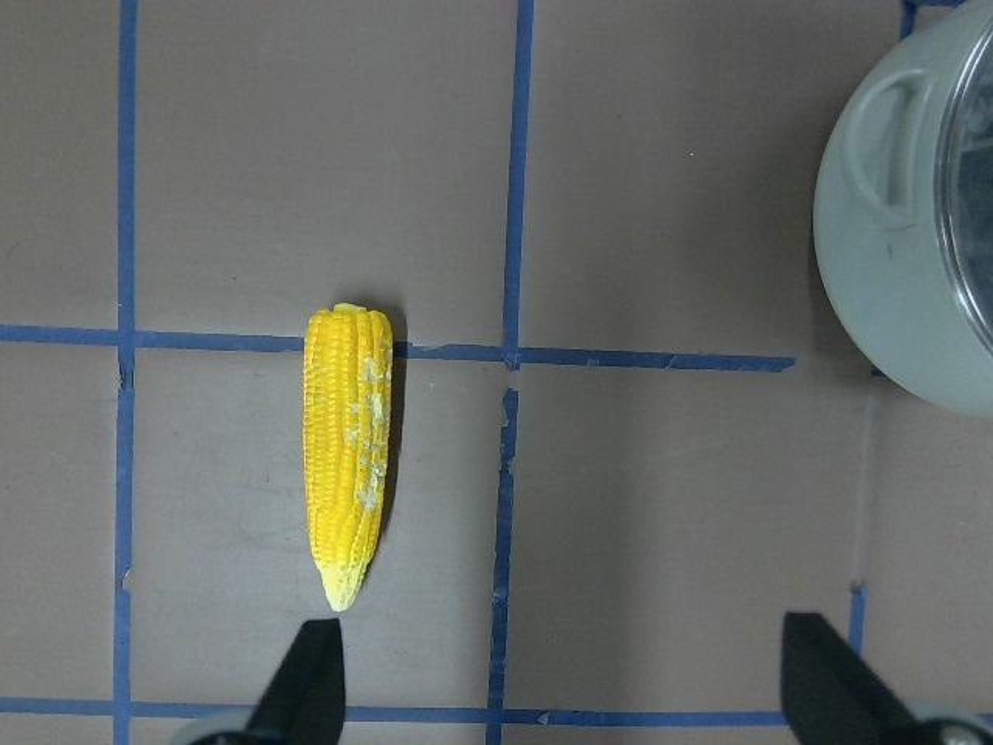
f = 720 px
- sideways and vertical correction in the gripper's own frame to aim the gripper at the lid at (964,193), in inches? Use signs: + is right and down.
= 8, -5
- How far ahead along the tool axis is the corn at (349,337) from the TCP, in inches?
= 10
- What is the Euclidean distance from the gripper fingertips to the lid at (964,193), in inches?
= 12
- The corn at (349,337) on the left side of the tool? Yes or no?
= Yes.
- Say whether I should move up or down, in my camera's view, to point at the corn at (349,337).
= up
